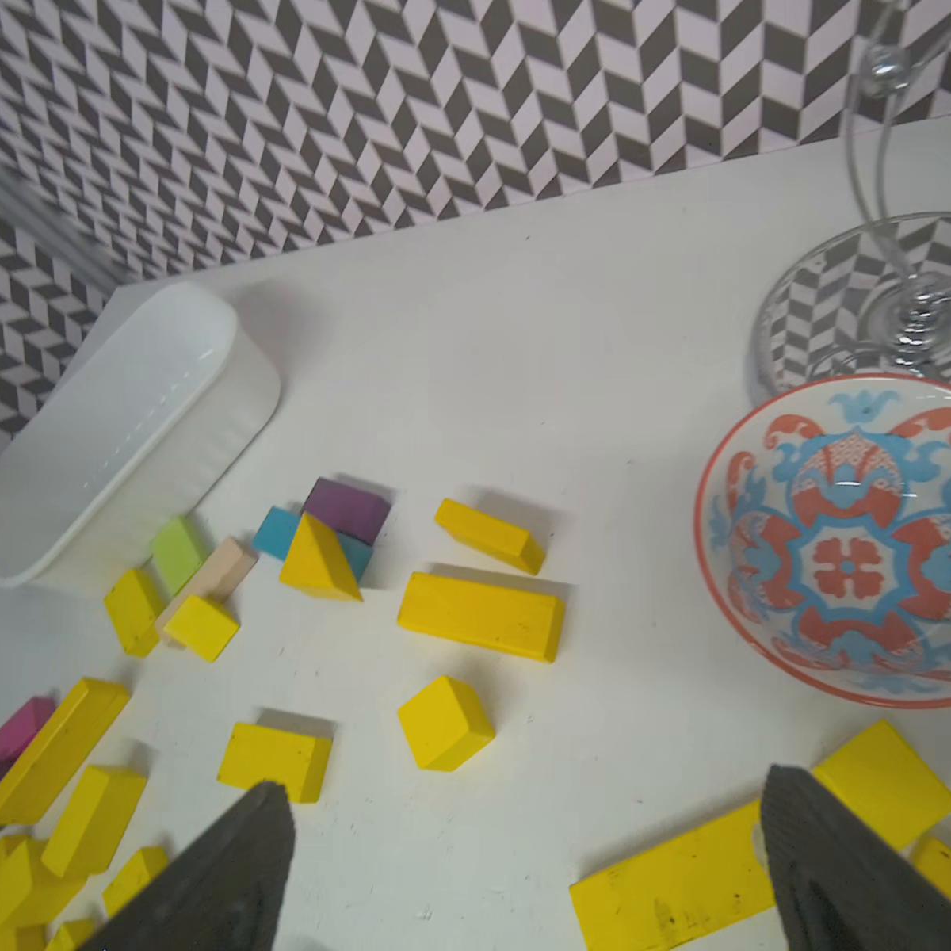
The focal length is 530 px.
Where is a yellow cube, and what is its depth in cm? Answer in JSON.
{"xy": [444, 723], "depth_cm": 25.0}
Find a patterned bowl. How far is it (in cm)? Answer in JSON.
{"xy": [895, 543], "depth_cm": 22.8}
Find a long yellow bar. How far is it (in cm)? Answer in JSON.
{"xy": [674, 886], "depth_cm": 20.5}
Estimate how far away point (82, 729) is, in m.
0.35
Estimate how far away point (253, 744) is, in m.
0.29
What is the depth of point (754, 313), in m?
0.32
